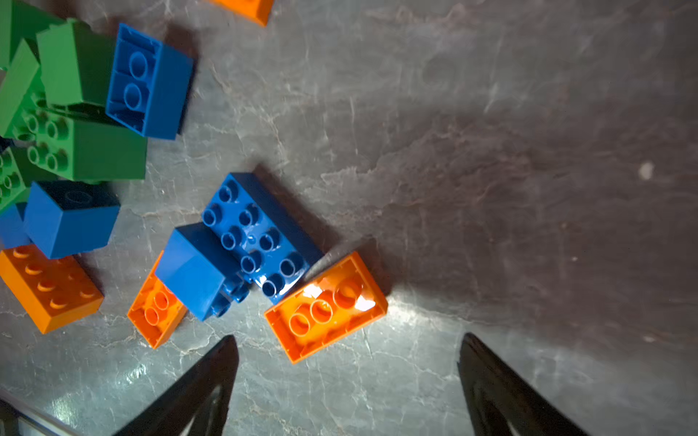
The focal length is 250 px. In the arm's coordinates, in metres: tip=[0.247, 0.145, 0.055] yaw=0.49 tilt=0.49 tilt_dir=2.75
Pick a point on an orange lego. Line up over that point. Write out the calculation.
Orange lego: pixel (340, 302)
Where the gripper would land: (362, 311)
Error right in the picture ≈ -0.012 m
Error up in the picture ≈ 0.004 m
Picture right, in the arm's axes = (cos(yaw), sin(yaw)) = (cos(0.49), sin(0.49)) = (0.882, 0.471)
Picture up, in the arm's axes = (-sin(yaw), cos(yaw)) = (-0.471, 0.882)
Move = error right × picture right + error up × picture up = -0.012 × (0.882, 0.471) + 0.004 × (-0.471, 0.882) = (-0.012, -0.002) m
Target = tip + move = (0.247, 0.145) + (-0.012, -0.002) = (0.235, 0.143) m
Distance to move = √((-0.012)² + (-0.002)²) = 0.012 m
Lined up before the move (within 0.02 m)? 0.012 < 0.02, so yes
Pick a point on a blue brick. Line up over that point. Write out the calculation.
Blue brick: pixel (151, 70)
Where the gripper would land: (362, 311)
Error right in the picture ≈ -0.115 m
Error up in the picture ≈ 0.119 m
Picture right, in the arm's axes = (cos(yaw), sin(yaw)) = (cos(0.49), sin(0.49)) = (0.882, 0.471)
Picture up, in the arm's axes = (-sin(yaw), cos(yaw)) = (-0.471, 0.882)
Move = error right × picture right + error up × picture up = -0.115 × (0.882, 0.471) + 0.119 × (-0.471, 0.882) = (-0.157, 0.051) m
Target = tip + move = (0.247, 0.145) + (-0.157, 0.051) = (0.090, 0.196) m
Distance to move = √((-0.157)² + 0.051²) = 0.165 m
Lined up before the move (within 0.02 m)? 0.165 ≥ 0.02, so no
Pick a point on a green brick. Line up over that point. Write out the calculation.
Green brick: pixel (76, 53)
Where the gripper would land: (362, 311)
Error right in the picture ≈ -0.153 m
Error up in the picture ≈ 0.128 m
Picture right, in the arm's axes = (cos(yaw), sin(yaw)) = (cos(0.49), sin(0.49)) = (0.882, 0.471)
Picture up, in the arm's axes = (-sin(yaw), cos(yaw)) = (-0.471, 0.882)
Move = error right × picture right + error up × picture up = -0.153 × (0.882, 0.471) + 0.128 × (-0.471, 0.882) = (-0.195, 0.041) m
Target = tip + move = (0.247, 0.145) + (-0.195, 0.041) = (0.052, 0.186) m
Distance to move = √((-0.195)² + 0.041²) = 0.199 m
Lined up before the move (within 0.02 m)? 0.199 ≥ 0.02, so no
